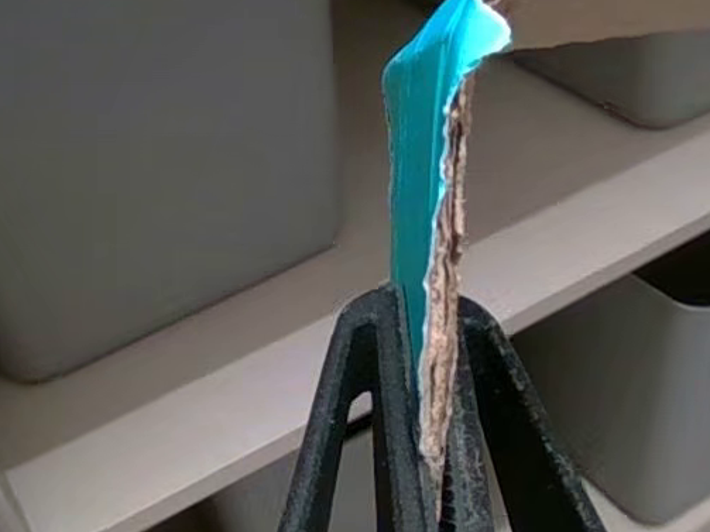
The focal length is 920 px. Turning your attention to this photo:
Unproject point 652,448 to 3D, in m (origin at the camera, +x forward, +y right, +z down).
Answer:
(0.766, 0.247, 0.153)

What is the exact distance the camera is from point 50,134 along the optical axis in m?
0.418

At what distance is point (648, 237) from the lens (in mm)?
566

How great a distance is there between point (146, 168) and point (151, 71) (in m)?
0.049

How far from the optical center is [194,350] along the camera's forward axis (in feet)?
1.665

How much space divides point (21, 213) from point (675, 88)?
42.6 centimetres

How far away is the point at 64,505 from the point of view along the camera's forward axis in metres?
0.434

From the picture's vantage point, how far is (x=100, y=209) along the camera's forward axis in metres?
0.453

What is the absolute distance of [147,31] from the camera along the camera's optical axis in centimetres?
42.0

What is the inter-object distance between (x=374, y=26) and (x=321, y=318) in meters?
0.362

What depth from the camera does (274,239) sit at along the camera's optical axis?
0.534m

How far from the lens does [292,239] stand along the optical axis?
543 mm

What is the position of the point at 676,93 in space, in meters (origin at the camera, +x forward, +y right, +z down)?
(0.629, 0.211, -0.112)

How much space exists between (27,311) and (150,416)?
82 millimetres

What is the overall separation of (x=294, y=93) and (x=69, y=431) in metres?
0.211

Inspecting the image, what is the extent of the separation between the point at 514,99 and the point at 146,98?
1.122 feet

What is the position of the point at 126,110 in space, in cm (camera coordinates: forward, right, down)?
(43.4, -10.7, -7.1)

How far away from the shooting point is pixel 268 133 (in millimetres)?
493
